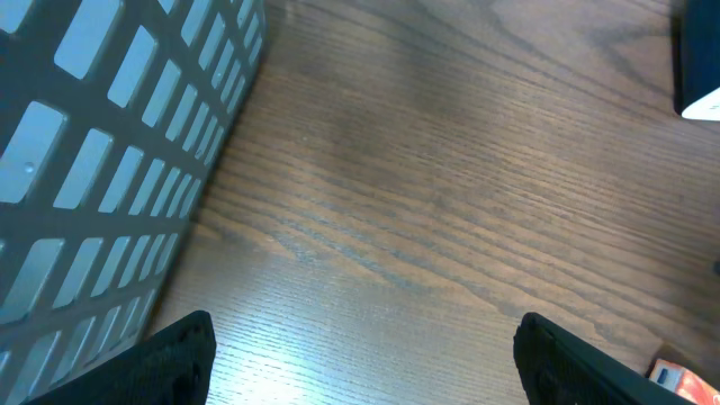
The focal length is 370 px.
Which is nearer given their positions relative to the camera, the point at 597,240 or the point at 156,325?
the point at 156,325

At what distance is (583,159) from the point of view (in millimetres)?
302

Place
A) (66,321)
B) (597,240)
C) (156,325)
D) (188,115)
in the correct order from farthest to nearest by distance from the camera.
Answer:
(597,240) > (156,325) > (188,115) > (66,321)

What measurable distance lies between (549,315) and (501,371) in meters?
0.058

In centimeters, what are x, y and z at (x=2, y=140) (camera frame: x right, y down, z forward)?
(-9.0, -1.6, 9.0)

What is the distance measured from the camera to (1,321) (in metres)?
0.119

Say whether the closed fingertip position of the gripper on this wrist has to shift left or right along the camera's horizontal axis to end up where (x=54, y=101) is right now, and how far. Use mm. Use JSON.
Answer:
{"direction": "left", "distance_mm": 84}

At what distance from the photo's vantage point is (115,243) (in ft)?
0.569

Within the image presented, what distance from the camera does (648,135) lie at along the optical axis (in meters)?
0.309

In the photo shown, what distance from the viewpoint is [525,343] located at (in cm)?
9.1

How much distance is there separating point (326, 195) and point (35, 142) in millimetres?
194

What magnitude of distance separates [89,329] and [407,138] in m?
0.236

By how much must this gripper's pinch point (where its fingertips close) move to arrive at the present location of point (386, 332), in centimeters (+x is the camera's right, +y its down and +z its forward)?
(1.9, 6.4, 18.0)

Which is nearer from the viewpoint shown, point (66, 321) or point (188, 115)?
point (66, 321)

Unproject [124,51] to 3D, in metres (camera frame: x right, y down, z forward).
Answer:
(-0.078, -0.050, 0.118)

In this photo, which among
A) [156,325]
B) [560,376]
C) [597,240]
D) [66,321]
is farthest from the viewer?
[597,240]

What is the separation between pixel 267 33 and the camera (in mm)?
294

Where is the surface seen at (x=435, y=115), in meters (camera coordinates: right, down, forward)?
(0.059, -0.071, 0.297)

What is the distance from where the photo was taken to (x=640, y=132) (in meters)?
0.308

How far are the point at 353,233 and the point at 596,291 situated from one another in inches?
7.89

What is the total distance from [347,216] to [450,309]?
0.107m

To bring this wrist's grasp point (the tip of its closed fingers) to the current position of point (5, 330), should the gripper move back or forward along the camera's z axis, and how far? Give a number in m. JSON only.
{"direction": "forward", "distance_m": 0.028}

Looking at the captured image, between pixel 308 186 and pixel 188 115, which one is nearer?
pixel 188 115

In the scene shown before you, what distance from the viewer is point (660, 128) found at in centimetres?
31.0

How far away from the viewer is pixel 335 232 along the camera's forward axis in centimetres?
28.1

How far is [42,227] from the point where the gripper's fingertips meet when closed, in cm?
11.1

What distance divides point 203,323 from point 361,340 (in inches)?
7.83
